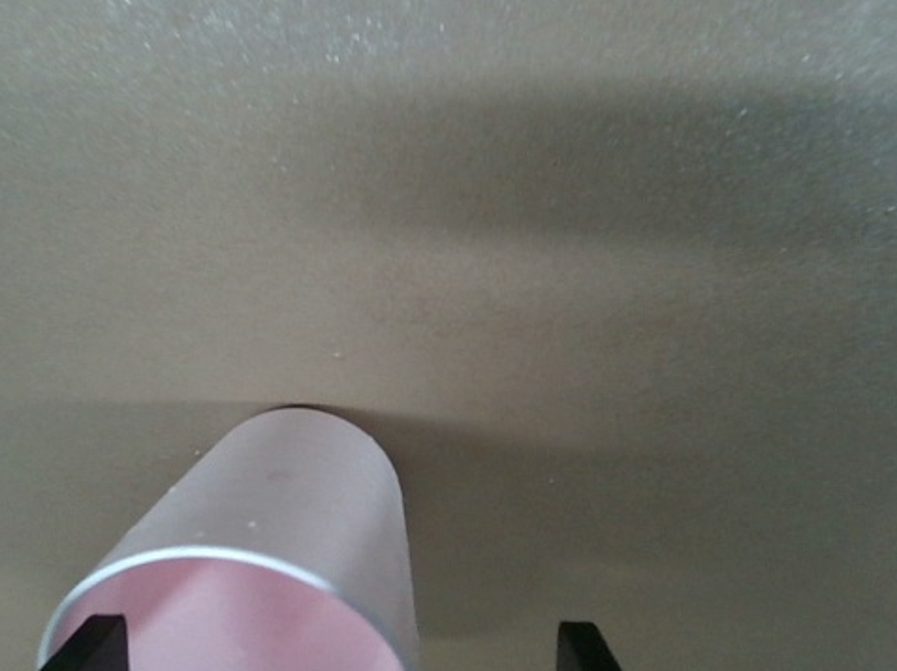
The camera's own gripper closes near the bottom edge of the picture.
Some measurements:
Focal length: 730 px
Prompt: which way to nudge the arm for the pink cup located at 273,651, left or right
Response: left

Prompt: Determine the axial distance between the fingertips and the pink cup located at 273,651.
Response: ~27 millimeters

